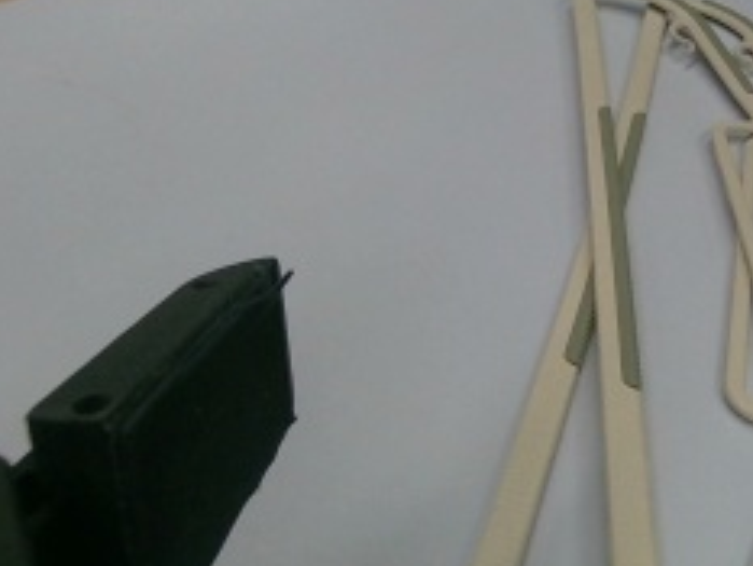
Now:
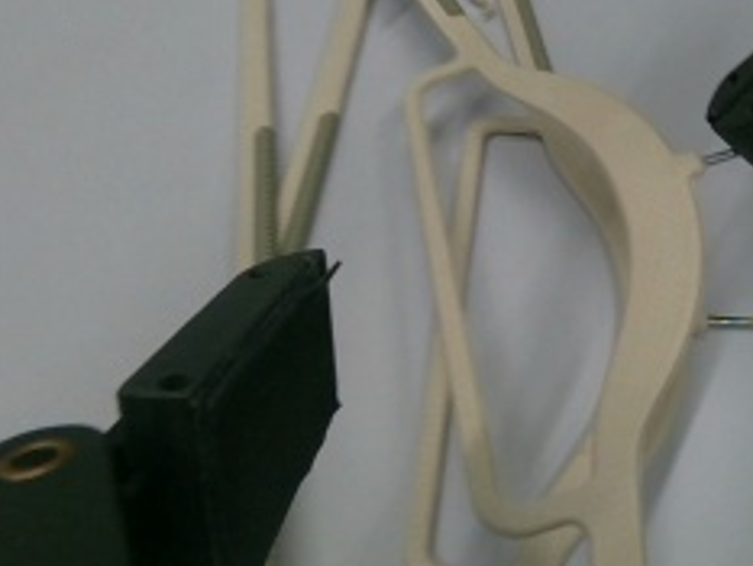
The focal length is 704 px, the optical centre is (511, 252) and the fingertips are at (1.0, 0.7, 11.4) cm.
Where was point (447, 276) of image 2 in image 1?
[742, 223]
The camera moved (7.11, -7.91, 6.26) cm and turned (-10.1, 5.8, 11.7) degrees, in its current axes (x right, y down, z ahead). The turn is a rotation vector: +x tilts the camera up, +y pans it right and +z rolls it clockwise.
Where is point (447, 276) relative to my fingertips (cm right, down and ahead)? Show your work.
In image 1: (742, 223)
Lens distortion: small
Corrected for the turn = (742, 223) rotated by (10.1, -5.8, -11.7) degrees = (648, 60)
Shift in y = 60 - 276 = -216 px
Pixels from centre = 60 - 252 = -192 px
Depth = (focal length · move down - pixels from centre · move ahead) / shift = (704 · (-7.91) - (-192) · 6.26) / (-216) = (-5568.64 - (-1201.92)) / (-216) = -4366.72 / (-216) = 20.2 cm
Right of the camera = (x - centre x) · depth / focal length = (447 - 511) · 20.2 / 704 = -1.8 cm
Down from the camera = (y - centre y) · depth / focal length = (276 - 252) · 20.2 / 704 = 0.7 cm
From the fingertips = (right, down, depth) - fingertips = (-1.8, 0.7, 20.2) - (1.0, 0.7, 11.4) = (-2.8, 0.0, 8.8) cm
Would closing now pinch that exact spot? no
